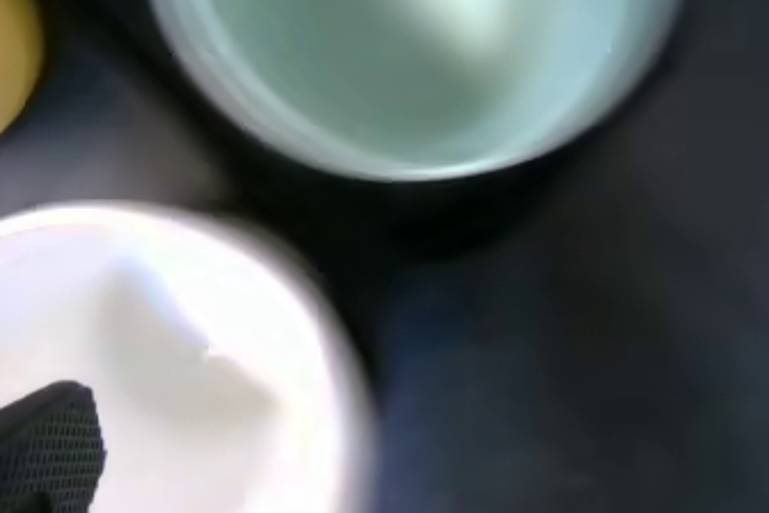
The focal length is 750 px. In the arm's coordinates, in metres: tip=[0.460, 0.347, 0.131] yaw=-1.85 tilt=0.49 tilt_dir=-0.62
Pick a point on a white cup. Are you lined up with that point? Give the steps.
White cup: at (202, 459)
Going straight down, the gripper lands at: (398, 296)
Gap right in the image ≈ -0.049 m
Gap up in the image ≈ -0.040 m
Image right, in the arm's axes = (cos(yaw), sin(yaw)) = (cos(-1.85), sin(-1.85)) = (-0.276, -0.961)
Image up, in the arm's axes = (-sin(yaw), cos(yaw)) = (0.961, -0.276)
Move = gap right × image right + gap up × image up = -0.049 × (-0.276, -0.961) + (-0.040) × (0.961, -0.276) = (-0.025, 0.058) m
Goal = tip + move = (0.460, 0.347) + (-0.025, 0.058) = (0.435, 0.405) m
Length of the move = √((-0.025)² + 0.058²) = 0.063 m
Lined up (within 0.02 m)? 0.063 ≥ 0.02, so no
